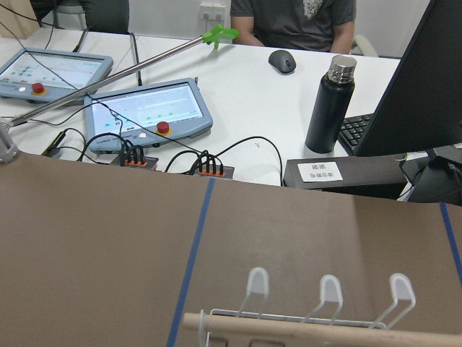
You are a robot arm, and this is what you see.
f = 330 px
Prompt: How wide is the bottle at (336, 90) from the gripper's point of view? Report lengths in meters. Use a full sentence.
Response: In reality, the bottle at (336, 90) is 0.067 meters wide.

